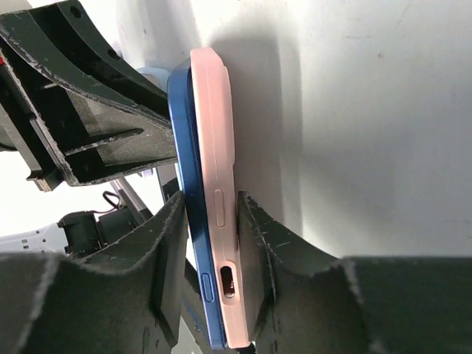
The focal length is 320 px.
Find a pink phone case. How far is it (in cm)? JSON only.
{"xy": [212, 96], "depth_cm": 12.6}
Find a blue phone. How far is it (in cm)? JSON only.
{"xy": [181, 103], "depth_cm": 13.0}
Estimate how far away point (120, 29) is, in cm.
33.0
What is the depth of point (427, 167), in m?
0.09
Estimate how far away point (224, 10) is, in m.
0.15
